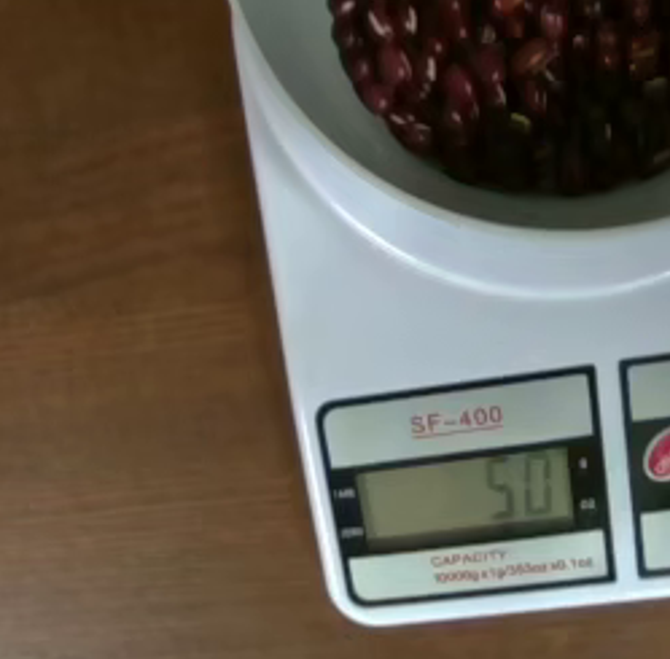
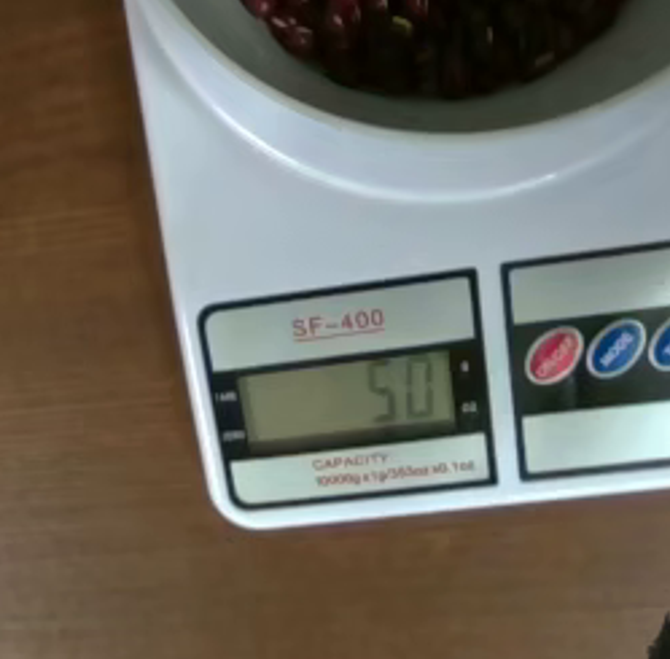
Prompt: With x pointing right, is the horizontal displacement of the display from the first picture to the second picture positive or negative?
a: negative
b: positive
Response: a: negative

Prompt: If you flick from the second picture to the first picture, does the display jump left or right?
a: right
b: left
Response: a: right

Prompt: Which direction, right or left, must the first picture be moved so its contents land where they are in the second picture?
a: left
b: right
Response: a: left

